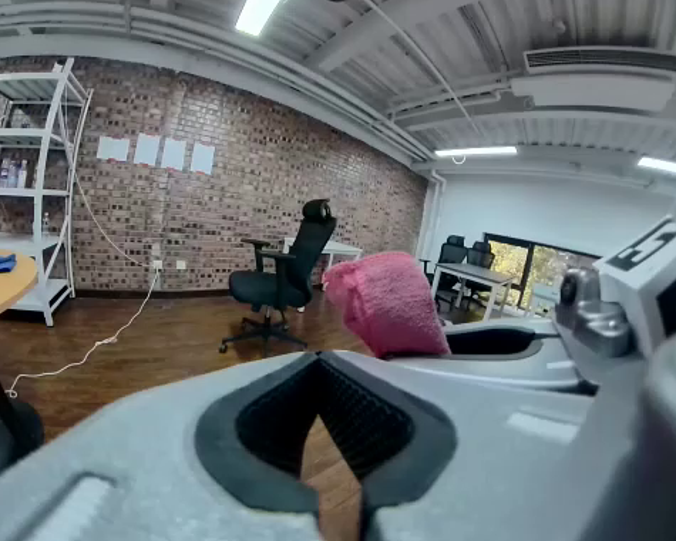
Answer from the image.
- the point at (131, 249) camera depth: 1.53 metres
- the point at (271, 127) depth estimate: 2.09 metres
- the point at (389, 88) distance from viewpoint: 2.33 metres
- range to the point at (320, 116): 2.44 metres
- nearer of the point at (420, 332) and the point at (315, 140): the point at (420, 332)
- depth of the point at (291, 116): 2.20 metres
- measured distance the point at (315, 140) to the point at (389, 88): 1.28 metres
